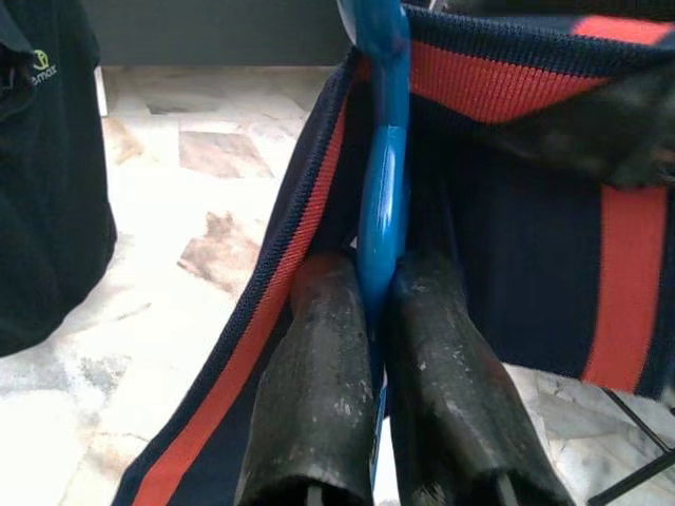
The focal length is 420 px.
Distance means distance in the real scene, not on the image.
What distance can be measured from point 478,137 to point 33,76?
1.898 ft

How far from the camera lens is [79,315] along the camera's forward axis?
840mm

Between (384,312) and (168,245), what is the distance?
3.335 ft

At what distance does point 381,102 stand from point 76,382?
0.872m

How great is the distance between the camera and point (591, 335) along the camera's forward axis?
108 millimetres

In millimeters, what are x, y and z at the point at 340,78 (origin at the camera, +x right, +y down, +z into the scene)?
(0, -36, 84)

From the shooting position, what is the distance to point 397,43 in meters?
0.075

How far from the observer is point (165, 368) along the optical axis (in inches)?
32.20

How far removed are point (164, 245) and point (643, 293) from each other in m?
1.030

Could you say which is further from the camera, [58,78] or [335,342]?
[58,78]

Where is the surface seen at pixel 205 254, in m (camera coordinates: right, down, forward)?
(-0.321, -0.004, 1.016)

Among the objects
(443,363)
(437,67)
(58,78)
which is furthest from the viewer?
(58,78)

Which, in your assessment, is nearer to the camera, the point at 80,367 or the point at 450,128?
the point at 450,128

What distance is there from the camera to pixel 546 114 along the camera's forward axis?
85mm

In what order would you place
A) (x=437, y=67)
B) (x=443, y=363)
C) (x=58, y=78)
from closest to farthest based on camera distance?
(x=443, y=363), (x=437, y=67), (x=58, y=78)

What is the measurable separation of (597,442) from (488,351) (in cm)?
111.2

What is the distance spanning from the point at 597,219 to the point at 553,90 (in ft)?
0.124

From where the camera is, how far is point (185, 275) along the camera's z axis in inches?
37.87

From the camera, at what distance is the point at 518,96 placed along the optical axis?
83mm

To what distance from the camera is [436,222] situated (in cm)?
10.6

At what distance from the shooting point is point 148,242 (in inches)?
39.24

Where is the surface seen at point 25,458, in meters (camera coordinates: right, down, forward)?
(-0.500, 0.322, 0.669)

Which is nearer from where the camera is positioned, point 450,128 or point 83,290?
point 450,128
